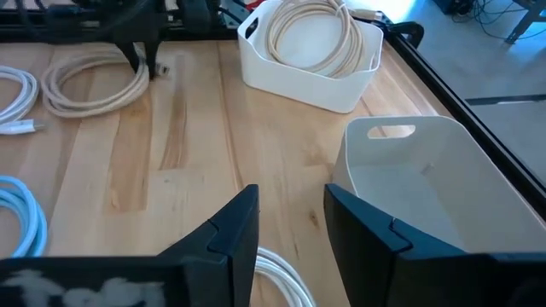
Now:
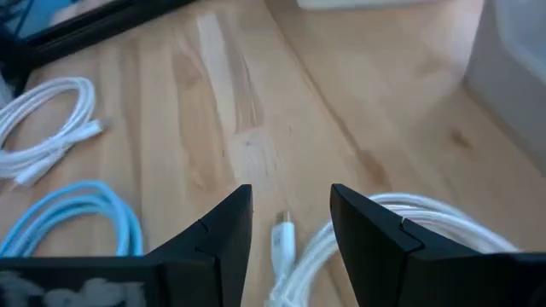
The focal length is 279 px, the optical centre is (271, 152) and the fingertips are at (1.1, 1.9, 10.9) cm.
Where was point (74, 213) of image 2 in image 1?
out of view
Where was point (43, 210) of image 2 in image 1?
out of view
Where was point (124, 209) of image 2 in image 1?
[36, 211]
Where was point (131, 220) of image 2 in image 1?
[40, 223]
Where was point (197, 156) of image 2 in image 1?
[120, 179]
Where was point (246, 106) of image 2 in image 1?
[175, 149]
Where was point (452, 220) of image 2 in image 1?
[291, 280]
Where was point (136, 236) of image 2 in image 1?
[40, 239]
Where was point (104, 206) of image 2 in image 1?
[17, 204]
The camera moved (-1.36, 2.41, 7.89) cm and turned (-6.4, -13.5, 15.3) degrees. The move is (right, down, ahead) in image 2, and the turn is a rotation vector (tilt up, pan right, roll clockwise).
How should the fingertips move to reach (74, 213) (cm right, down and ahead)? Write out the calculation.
In image 1: out of view, so can't triangulate
Depth by eye ≈ 24.8 cm
Right of the camera ≈ -17.7 cm
Down from the camera ≈ 5.5 cm
Offset = (right, down, depth) − fingertips = (-17.7, 5.5, 24.8) − (1.1, 1.9, 10.9) = (-18.8, 3.6, 13.9) cm
Between the fingers? no
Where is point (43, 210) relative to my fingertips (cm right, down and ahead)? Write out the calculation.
In image 1: out of view, so can't triangulate
Depth by eye ≈ 25.6 cm
Right of the camera ≈ -21.3 cm
Down from the camera ≈ 5.3 cm
Offset = (right, down, depth) − fingertips = (-21.3, 5.3, 25.6) − (1.1, 1.9, 10.9) = (-22.4, 3.4, 14.7) cm
Between the fingers? no
